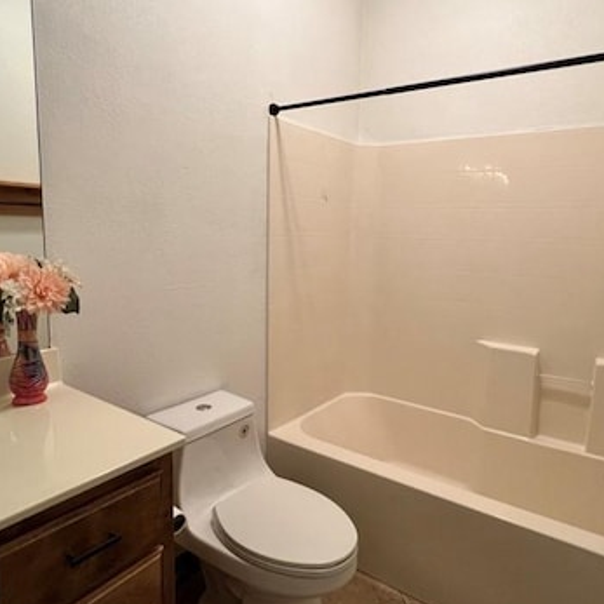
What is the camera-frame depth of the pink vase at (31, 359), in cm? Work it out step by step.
Opposite edges: (28, 312), (28, 406)
Actual size parallel to the image plane ≈ 22.3 cm
Size in the image = 406 - 312 = 94 px
Focal length ≈ 440 px
Distance = focal length · actual size / size in the image = 440 · 22.3 / 94 = 104.4 cm
